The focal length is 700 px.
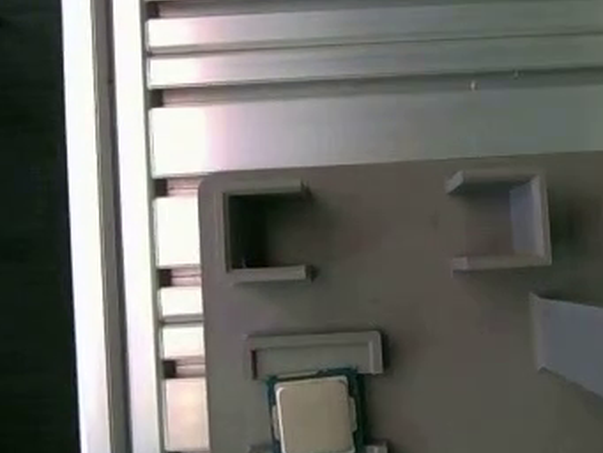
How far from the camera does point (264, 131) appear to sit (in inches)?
12.31

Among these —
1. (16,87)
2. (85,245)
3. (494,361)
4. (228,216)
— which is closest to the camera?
(228,216)

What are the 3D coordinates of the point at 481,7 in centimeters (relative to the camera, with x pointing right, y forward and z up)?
(8.1, 30.9, 9.9)

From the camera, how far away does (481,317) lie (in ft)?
0.972

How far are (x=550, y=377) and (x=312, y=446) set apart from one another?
0.106 metres

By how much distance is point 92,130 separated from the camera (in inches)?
12.51

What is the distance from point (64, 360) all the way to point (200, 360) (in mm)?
941

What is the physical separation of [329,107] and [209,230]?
76mm

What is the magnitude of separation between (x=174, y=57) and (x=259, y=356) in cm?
13.7

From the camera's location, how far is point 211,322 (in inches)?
11.99

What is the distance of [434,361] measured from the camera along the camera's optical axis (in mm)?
297

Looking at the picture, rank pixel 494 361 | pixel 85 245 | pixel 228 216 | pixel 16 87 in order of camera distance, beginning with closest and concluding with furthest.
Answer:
1. pixel 228 216
2. pixel 494 361
3. pixel 85 245
4. pixel 16 87

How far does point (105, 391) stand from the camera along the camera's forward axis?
31.3 centimetres

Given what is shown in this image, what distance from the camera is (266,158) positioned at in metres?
0.312

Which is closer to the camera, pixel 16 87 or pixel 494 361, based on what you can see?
pixel 494 361

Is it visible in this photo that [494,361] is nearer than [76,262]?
Yes

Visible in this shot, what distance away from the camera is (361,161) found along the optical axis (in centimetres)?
30.8

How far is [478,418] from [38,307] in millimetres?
1023

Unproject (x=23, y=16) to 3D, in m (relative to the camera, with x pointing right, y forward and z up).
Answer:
(-0.461, 1.212, 0.351)

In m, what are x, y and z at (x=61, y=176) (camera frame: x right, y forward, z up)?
(-0.394, 1.193, 0.083)

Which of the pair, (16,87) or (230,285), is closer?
(230,285)

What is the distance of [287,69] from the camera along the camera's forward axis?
0.314 meters

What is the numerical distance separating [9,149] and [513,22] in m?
1.066
